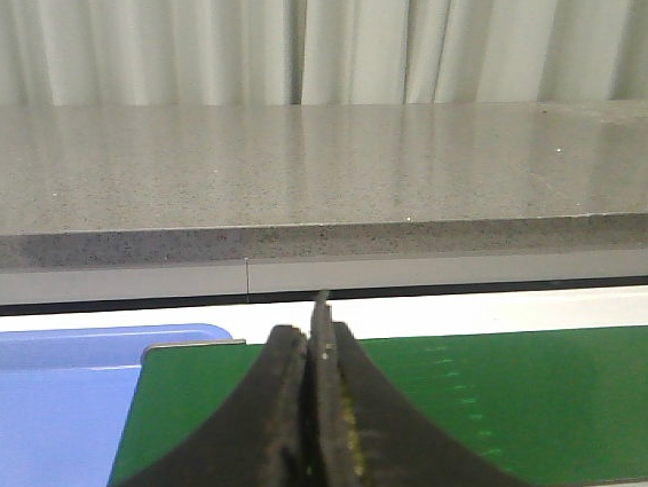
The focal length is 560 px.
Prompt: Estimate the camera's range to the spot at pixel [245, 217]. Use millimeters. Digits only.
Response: 606

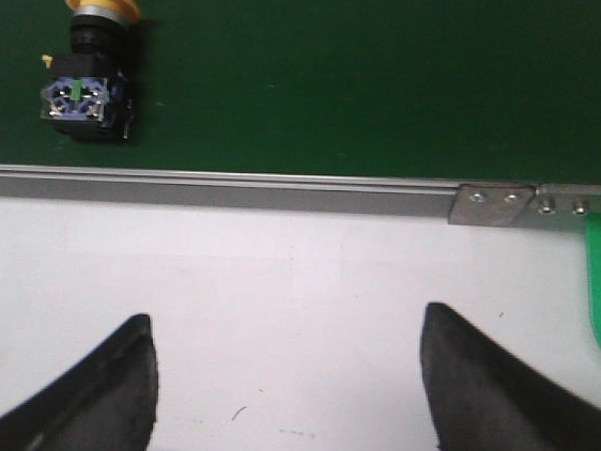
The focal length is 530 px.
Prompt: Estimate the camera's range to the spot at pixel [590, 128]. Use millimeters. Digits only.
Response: 249

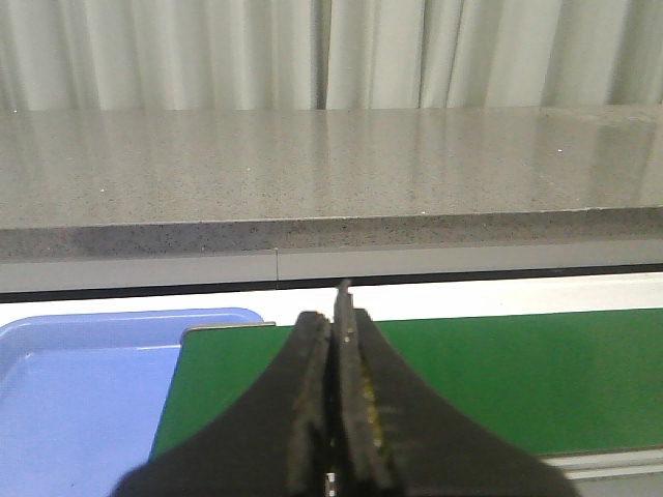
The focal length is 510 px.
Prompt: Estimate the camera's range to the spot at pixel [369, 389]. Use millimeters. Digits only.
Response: 80

